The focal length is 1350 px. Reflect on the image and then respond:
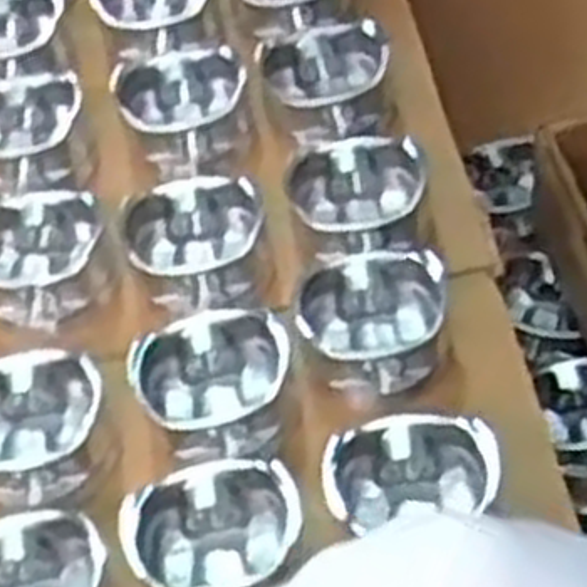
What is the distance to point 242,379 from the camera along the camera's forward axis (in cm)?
67.6

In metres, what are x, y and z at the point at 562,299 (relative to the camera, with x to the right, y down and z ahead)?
(0.173, 0.004, 0.860)

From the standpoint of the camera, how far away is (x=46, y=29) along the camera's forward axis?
0.82 m

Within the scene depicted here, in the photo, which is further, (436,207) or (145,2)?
(145,2)

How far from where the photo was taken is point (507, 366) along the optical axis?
2.280 ft

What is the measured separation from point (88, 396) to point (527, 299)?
339 millimetres

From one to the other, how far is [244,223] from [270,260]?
0.03m

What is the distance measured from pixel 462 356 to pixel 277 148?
174mm

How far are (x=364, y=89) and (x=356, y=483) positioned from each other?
23.0 cm

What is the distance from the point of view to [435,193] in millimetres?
724

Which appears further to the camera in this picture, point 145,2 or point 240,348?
point 145,2

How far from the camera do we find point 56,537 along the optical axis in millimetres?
620

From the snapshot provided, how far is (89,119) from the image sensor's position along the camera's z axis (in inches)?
31.29

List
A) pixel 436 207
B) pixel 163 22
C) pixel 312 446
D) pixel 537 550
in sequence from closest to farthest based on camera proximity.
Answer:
pixel 537 550 < pixel 312 446 < pixel 436 207 < pixel 163 22

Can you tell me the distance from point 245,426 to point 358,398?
58 mm

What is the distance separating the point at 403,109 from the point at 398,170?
0.242 feet

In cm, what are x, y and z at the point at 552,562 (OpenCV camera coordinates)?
(5.2, 5.3, 27.1)

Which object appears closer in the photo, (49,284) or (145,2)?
(49,284)

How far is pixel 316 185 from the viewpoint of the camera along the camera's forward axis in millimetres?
738

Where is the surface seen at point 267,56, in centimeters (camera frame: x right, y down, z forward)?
(-1.5, -14.0, 78.6)

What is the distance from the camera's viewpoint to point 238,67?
772 mm

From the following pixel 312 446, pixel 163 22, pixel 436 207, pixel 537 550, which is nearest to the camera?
pixel 537 550

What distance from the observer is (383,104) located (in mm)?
781
